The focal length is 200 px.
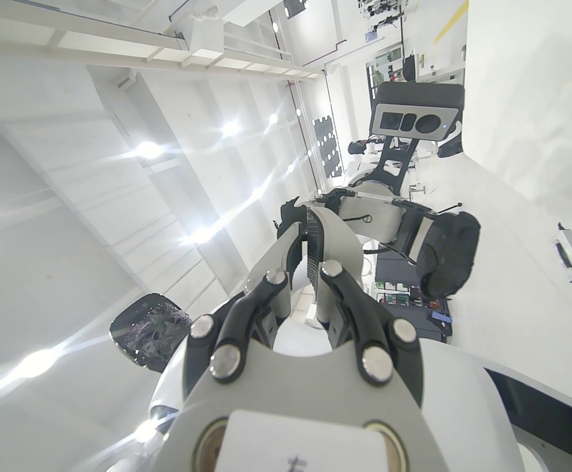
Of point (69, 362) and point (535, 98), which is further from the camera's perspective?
point (69, 362)

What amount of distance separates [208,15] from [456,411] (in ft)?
13.78

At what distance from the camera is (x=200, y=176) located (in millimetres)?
3805

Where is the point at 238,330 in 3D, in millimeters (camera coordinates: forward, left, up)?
(71, 23, -40)

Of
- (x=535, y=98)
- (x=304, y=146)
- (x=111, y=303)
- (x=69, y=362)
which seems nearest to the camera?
(x=535, y=98)

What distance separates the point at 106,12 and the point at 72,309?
4017mm

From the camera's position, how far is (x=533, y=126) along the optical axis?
280 mm

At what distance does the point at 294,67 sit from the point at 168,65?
379.5 cm

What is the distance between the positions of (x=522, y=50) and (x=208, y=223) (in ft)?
14.12

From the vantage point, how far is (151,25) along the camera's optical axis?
9.076ft

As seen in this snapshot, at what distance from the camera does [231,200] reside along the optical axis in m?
4.52

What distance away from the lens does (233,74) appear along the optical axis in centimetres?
437.4

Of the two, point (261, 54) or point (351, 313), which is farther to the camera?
point (261, 54)

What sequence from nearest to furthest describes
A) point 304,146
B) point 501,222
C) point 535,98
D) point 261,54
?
1. point 535,98
2. point 501,222
3. point 261,54
4. point 304,146

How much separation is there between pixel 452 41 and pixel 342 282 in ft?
12.90

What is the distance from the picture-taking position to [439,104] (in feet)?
0.59

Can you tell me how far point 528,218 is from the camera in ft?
4.44

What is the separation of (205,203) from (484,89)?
415.9cm

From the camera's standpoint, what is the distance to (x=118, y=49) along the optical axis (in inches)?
94.09

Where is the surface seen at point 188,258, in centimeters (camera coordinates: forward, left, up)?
(356.7, 206.0, -67.4)

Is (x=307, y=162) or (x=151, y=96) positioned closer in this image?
(x=151, y=96)

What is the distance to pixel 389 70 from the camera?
5.52 meters

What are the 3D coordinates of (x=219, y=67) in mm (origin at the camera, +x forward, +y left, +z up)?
(3985, 1684, 3066)
